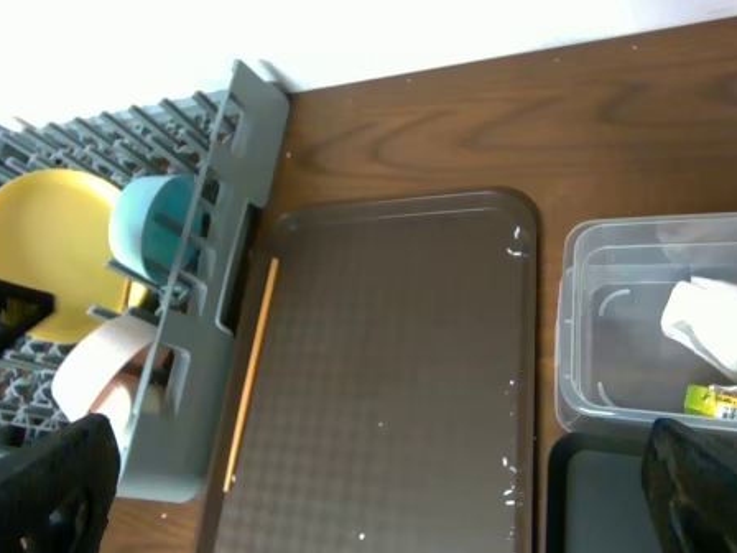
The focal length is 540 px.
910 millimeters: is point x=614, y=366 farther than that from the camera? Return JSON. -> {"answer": false}
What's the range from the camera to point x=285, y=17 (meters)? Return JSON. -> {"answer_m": 0.570}
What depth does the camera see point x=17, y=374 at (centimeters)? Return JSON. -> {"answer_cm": 67.3}
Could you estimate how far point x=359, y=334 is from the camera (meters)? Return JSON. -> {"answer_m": 0.515}
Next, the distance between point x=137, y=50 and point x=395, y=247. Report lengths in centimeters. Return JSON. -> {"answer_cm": 41.8}
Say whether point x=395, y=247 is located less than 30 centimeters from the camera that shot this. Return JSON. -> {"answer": false}
